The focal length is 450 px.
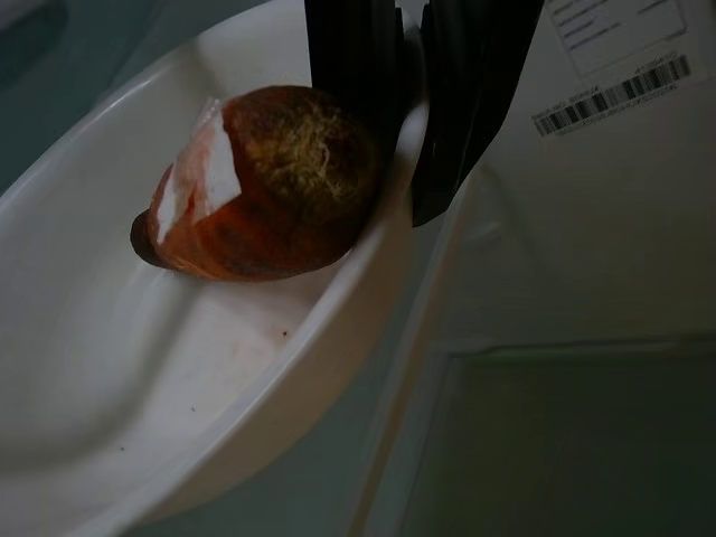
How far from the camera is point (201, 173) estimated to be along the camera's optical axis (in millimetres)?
70

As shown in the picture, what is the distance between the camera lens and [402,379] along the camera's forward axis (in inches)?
7.23

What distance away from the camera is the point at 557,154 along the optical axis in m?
0.25

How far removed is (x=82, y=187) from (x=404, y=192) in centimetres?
14.1

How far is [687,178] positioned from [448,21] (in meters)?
0.24

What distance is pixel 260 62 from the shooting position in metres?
0.14

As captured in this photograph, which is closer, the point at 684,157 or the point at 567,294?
the point at 684,157

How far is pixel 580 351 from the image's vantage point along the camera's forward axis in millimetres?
376

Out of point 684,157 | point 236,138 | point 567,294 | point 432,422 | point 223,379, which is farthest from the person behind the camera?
point 432,422

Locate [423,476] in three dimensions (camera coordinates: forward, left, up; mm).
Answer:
(423, -64, -191)

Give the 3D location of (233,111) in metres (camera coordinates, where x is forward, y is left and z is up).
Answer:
(0.064, 0.018, 0.024)

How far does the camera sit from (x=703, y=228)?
10.12 inches

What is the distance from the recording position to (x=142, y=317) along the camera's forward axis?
15.6 cm

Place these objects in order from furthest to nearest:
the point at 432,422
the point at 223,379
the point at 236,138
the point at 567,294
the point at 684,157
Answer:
the point at 432,422, the point at 567,294, the point at 684,157, the point at 223,379, the point at 236,138

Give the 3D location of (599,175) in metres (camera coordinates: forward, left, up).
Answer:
(0.250, -0.138, 0.058)

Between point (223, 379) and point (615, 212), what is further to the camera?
point (615, 212)

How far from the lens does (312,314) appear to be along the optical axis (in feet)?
0.21

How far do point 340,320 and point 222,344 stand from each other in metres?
0.08

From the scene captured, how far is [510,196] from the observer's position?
0.919ft

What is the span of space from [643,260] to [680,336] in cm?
8.8

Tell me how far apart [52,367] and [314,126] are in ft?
0.45

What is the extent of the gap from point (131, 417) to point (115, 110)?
0.10m

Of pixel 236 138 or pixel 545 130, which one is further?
pixel 545 130
